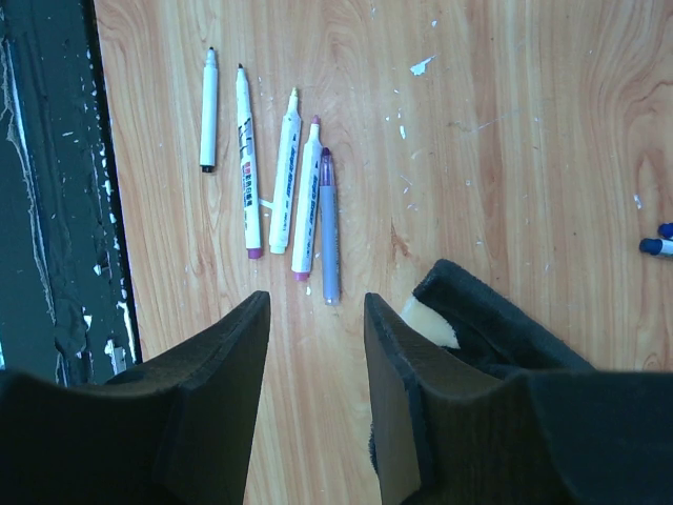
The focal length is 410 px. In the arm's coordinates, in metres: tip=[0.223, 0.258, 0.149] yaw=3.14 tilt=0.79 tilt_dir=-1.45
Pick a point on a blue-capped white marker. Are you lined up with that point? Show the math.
Blue-capped white marker: pixel (653, 246)
Going straight down, the gripper lands at: (349, 261)
Error right in the picture: about 0.187 m
Error up in the picture: about 0.013 m
Picture right, in the arm's axes = (cos(yaw), sin(yaw)) = (cos(3.14), sin(3.14)) = (-1.000, 0.002)
Picture up, in the arm's axes = (-sin(yaw), cos(yaw)) = (-0.002, -1.000)
Move = error right * picture right + error up * picture up = 0.187 * (-1.000, 0.002) + 0.013 * (-0.002, -1.000) = (-0.187, -0.013) m
New position = tip + move = (0.223, 0.258) + (-0.187, -0.013) = (0.036, 0.245) m
Length of the move = sqrt((-0.187)^2 + (-0.013)^2) = 0.187 m
Lined up (within 0.02 m)? 0.187 >= 0.02, so no
